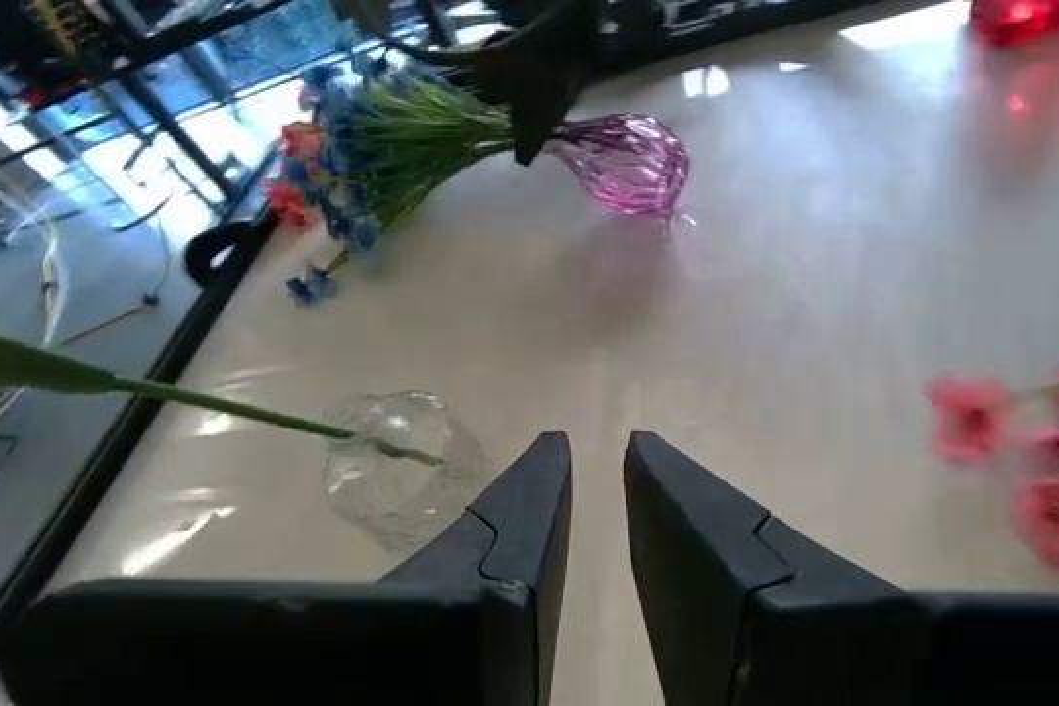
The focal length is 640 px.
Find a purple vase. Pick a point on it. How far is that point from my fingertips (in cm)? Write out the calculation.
Where the fingertips would meet: at (587, 470), depth ≈ 11.0 cm
Purple vase: at (622, 153), depth ≈ 42.1 cm
Ahead = object depth - fingertip depth = 42.1 - 11.0 = 31.1 cm
Right of the fingertips ≈ 5.2 cm
Down from the fingertips ≈ -15.5 cm
Straight-line distance = √(ahead² + right² + down²) = √(31.1² + 5.2² + (-15.5)²) = 35.1 cm
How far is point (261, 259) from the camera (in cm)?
62.2
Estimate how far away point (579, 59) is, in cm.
34.9
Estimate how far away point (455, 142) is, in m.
0.47
